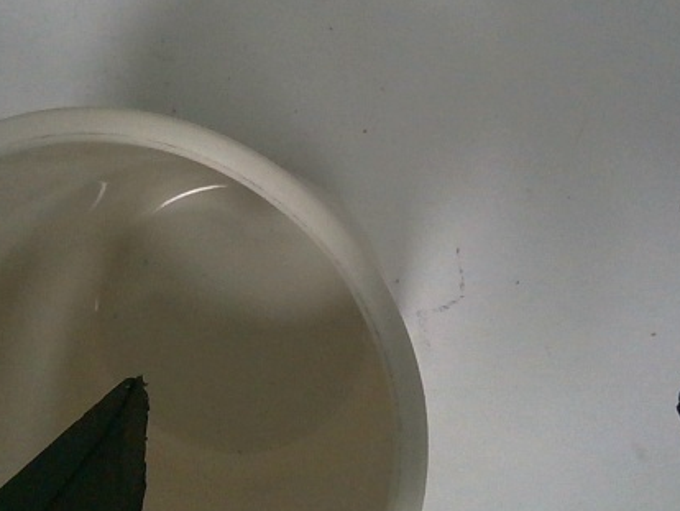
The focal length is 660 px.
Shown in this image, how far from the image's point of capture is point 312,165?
174 millimetres

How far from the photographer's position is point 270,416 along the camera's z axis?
0.594 ft

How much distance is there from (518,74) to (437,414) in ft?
0.304

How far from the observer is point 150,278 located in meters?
0.180

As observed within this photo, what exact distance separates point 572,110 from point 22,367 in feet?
0.487

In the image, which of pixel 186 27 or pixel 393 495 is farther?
pixel 186 27

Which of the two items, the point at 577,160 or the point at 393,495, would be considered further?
the point at 577,160

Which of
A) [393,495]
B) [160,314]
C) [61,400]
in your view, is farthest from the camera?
[160,314]

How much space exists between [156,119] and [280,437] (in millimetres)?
114

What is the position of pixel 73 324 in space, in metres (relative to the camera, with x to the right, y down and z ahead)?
(-0.070, 0.018, 0.170)

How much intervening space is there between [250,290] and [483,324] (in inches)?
2.49

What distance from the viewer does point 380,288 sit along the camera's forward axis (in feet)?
0.295

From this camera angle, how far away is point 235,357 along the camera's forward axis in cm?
18.0

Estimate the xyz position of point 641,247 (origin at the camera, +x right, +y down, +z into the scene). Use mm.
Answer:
(79, -2, 171)

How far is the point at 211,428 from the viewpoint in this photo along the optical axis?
0.182 m

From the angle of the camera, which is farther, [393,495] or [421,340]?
[421,340]

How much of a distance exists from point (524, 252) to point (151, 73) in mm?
111

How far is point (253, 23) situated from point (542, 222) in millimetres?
93

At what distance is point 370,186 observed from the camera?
0.569ft

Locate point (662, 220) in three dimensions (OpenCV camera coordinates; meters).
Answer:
(0.084, -0.009, 0.170)

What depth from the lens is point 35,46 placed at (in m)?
0.176

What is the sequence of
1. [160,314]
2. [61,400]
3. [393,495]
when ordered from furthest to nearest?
[160,314] → [61,400] → [393,495]

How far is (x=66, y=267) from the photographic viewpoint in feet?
0.544
